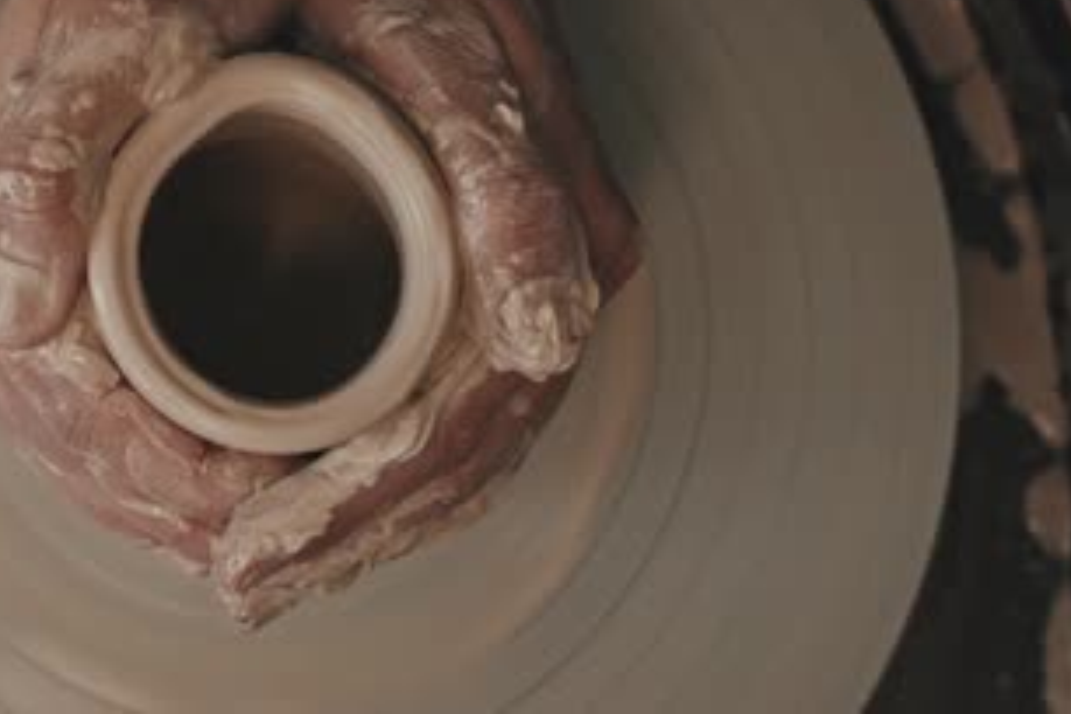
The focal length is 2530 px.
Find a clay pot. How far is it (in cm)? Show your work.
Location: (274, 257)
Endpoints: (271, 449), (278, 57)
Apparent size = √((278 - 271)² + (449 - 57)²) = 392 px
Real size ≈ 9.0 cm
Distance = focal length · real size / apparent size = 2530 · 9.0 / 392 = 58.1 cm
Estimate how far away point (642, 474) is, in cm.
65.9
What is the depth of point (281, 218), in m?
0.600
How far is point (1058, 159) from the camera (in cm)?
69.9
